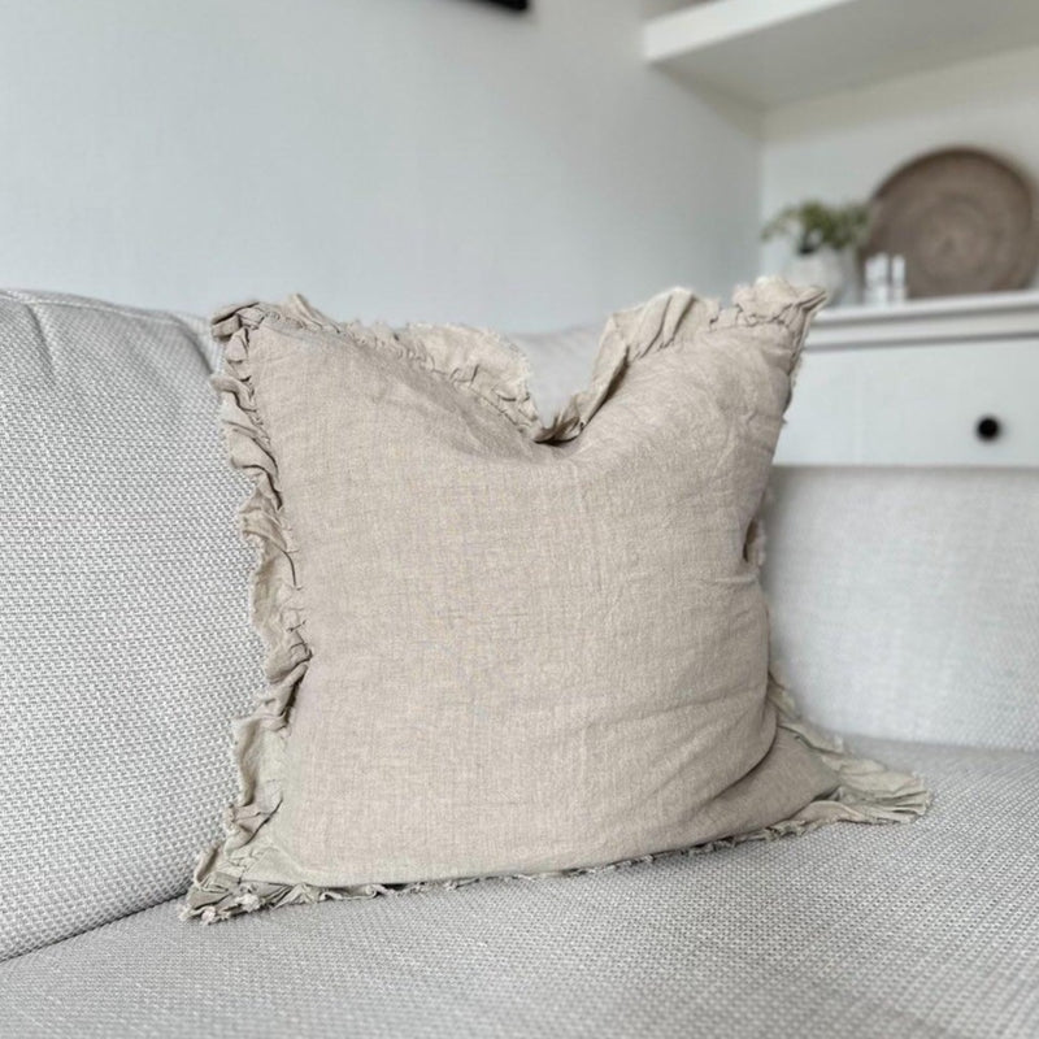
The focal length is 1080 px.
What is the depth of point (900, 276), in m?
1.94
